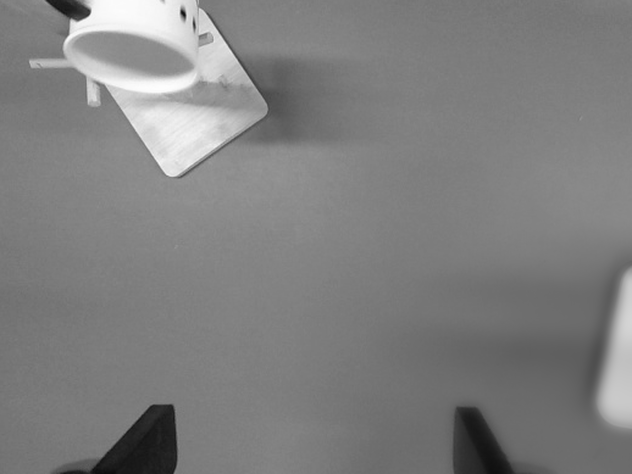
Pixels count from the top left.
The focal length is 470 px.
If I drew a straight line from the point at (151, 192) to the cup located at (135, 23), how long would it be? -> Somewhere around 34.4 cm.
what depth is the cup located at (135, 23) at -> I'd say 32.1 cm.
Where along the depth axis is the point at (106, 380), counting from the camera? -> The camera is 66.1 cm from the point at (106, 380).
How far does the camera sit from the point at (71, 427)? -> Maybe 66.9 cm.
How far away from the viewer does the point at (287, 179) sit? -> It's about 62.0 cm away.
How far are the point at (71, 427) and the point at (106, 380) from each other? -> Approximately 8.7 cm.
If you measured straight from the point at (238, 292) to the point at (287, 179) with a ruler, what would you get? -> Roughly 16.4 cm.
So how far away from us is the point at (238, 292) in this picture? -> It's 63.5 cm away.
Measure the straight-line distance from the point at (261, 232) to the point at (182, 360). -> About 20.7 cm.
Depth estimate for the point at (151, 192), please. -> 64.1 cm, roughly.
